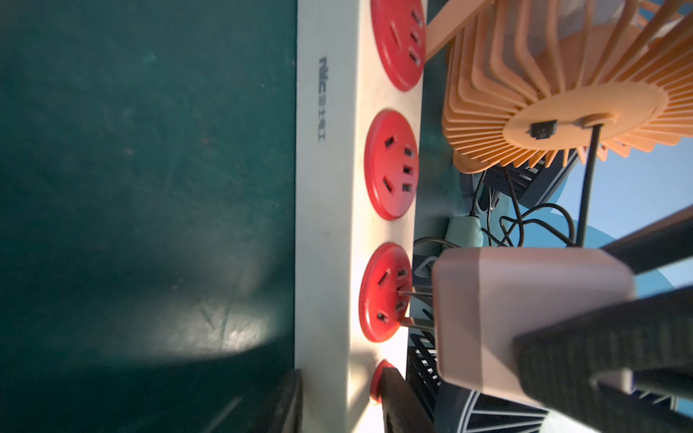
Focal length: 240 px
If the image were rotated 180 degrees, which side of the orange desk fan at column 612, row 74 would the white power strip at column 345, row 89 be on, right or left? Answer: Right
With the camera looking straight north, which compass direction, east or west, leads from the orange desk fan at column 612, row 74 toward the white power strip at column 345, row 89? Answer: West
